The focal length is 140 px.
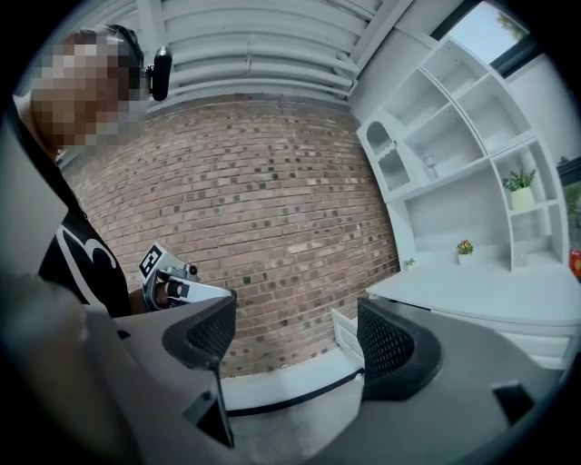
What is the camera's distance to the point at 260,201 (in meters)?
0.79

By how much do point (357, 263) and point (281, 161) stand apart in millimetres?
867

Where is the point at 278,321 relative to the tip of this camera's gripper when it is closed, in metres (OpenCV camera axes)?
(-0.068, 0.452, 0.598)

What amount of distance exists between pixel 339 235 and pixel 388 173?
22.24 inches

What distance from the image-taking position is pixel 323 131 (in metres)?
1.01

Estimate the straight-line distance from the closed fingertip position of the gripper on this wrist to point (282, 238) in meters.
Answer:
0.68

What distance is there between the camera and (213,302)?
0.219 feet

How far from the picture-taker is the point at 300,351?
700 millimetres

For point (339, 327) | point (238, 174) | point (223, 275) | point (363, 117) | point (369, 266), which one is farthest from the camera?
point (363, 117)

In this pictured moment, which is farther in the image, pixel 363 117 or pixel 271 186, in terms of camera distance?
pixel 363 117

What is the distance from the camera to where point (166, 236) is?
2.038ft

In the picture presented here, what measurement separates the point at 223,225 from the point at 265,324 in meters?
0.60

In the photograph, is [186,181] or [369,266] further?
[369,266]

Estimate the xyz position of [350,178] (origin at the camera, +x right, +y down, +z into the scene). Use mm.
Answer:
(465, -423, 985)

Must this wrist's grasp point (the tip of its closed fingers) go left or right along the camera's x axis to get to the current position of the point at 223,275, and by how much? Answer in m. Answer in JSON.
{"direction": "left", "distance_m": 0.355}

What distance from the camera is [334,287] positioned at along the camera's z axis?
0.81 metres

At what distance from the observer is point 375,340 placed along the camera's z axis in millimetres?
61

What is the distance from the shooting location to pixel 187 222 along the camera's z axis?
665 millimetres

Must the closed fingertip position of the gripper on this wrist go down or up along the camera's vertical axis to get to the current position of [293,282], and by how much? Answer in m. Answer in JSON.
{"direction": "down", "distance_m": 0.236}

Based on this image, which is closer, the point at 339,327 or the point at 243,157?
the point at 339,327

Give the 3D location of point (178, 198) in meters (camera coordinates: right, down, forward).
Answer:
(-0.668, -0.202, 0.667)

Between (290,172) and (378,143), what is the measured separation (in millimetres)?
691

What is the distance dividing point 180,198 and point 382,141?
1372 millimetres

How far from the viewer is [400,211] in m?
0.89

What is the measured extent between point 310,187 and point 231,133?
2.256ft

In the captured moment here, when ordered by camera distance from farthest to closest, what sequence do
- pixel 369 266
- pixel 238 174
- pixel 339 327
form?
pixel 369 266 → pixel 238 174 → pixel 339 327

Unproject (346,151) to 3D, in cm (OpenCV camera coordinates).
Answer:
(47.0, -69.6, 103.0)
